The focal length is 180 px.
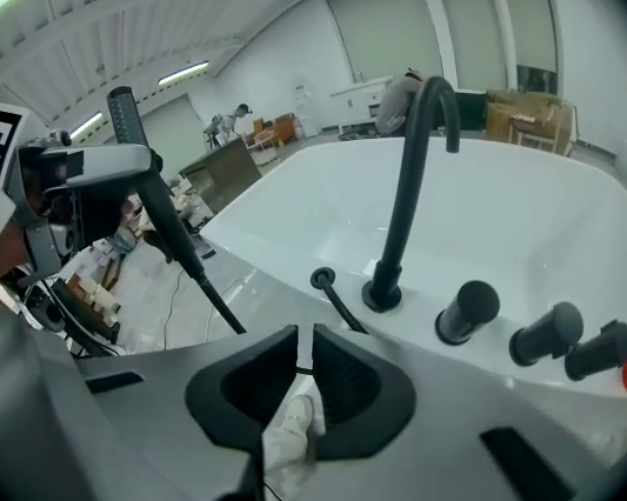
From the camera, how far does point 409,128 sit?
0.456 ft

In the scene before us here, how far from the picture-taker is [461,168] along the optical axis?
0.533 meters

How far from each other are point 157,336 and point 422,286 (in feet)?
6.072

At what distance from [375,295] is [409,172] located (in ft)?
0.522

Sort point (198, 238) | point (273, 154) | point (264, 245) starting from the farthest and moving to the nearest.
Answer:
point (273, 154), point (198, 238), point (264, 245)

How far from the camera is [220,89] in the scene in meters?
3.766

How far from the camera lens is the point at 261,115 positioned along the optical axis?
13.095ft

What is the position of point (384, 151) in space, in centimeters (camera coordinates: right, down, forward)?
(31.5, -43.3, 69.0)

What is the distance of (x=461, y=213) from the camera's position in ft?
2.037

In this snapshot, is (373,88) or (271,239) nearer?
(271,239)

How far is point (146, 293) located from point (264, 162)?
2863 millimetres

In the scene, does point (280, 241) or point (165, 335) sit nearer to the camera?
point (280, 241)

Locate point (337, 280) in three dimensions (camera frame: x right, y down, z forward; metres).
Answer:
(0.039, 0.050, 0.292)

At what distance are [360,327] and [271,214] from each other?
0.682 meters

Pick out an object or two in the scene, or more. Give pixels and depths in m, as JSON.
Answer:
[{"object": "hose", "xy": [341, 306], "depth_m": 0.243}]

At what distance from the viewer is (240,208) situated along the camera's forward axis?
71.1 cm

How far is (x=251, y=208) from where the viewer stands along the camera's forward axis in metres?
0.739

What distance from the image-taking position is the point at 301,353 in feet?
2.499
